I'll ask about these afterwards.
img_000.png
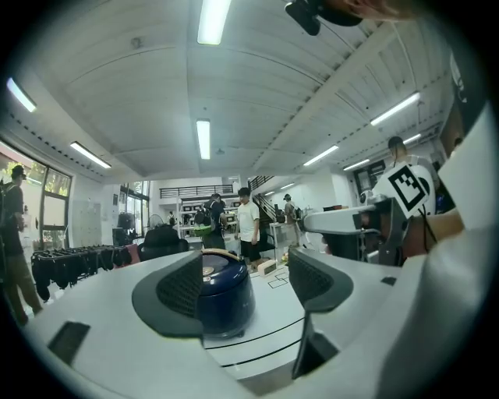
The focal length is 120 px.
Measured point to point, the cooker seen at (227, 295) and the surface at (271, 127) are 8.7 feet apart.
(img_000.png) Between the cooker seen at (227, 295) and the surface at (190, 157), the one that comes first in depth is the cooker seen at (227, 295).
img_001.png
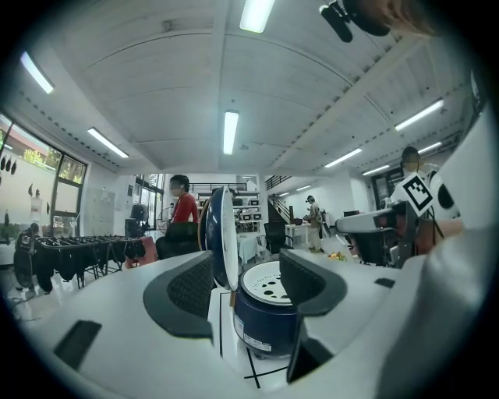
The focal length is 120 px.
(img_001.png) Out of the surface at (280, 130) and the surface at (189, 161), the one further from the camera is the surface at (189, 161).
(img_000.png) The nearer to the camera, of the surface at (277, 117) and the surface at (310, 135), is the surface at (277, 117).
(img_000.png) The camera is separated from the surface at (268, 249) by 7.7 feet.
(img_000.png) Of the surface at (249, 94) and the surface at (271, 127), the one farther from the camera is the surface at (271, 127).
